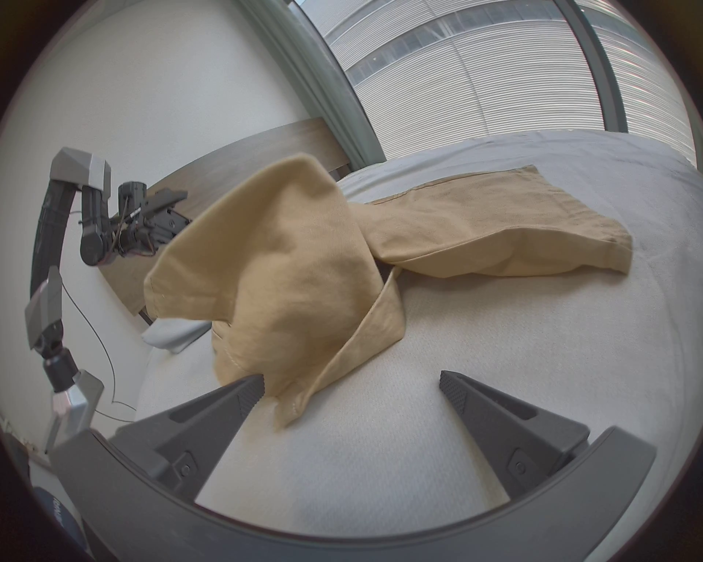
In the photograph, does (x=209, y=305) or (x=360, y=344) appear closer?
(x=360, y=344)

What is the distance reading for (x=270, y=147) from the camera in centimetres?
87.7

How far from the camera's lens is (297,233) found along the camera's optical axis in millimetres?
101

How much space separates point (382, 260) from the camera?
0.123 m

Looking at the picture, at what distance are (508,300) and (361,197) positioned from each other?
1.378 ft

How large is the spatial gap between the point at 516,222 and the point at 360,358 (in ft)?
0.526

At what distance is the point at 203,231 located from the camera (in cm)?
10.7

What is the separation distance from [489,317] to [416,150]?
1.227 metres

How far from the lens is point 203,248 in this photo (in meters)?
0.112

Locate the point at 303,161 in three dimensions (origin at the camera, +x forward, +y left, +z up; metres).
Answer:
(0.103, 0.029, 0.073)

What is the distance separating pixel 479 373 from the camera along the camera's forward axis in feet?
0.228

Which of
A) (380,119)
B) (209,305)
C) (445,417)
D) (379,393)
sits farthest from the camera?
(380,119)

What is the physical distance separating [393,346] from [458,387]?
0.046m

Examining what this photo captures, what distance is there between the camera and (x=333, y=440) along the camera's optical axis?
7.5 cm

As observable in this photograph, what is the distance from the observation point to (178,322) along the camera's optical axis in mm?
263

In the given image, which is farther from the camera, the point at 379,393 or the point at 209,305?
the point at 209,305

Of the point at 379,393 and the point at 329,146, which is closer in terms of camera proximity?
the point at 379,393

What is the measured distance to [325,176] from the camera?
0.106 meters

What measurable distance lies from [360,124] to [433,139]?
44.8 centimetres

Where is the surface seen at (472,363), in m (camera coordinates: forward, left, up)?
(0.075, -0.057, -0.038)

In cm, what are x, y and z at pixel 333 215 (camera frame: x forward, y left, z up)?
(10.4, 1.0, 3.7)

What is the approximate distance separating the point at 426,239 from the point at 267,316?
0.113 meters

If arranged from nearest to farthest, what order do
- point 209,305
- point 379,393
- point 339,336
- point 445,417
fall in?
point 445,417
point 379,393
point 339,336
point 209,305
